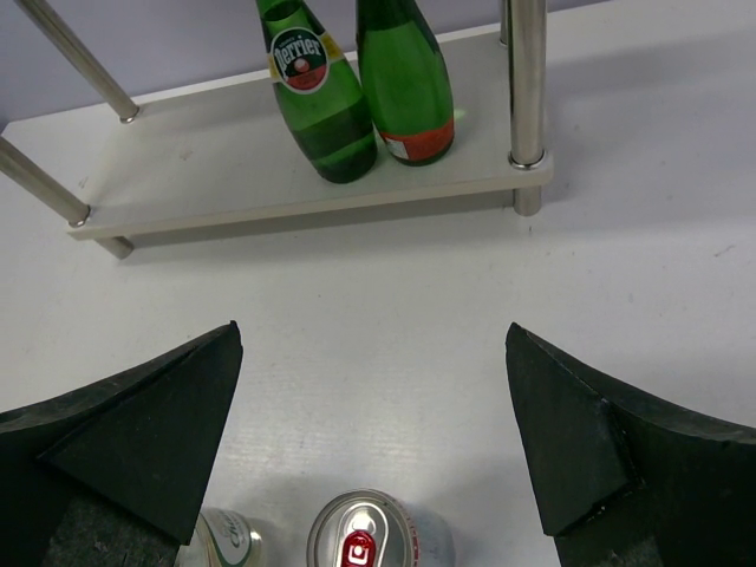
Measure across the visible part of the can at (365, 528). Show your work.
Real size ≈ 5.0 cm
Edges: (311, 528), (415, 528)
Apparent size = 415 - 311 = 104 px
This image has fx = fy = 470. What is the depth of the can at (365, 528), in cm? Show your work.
Distance = focal length × real size / apparent size = 470 × 5.0 / 104 = 22.6 cm
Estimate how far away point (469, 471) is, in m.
0.334
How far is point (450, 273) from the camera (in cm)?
42.0
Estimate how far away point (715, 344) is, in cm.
33.4
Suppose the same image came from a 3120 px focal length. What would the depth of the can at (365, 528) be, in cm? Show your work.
Distance = focal length × real size / apparent size = 3120 × 5.0 / 104 = 150.0 cm
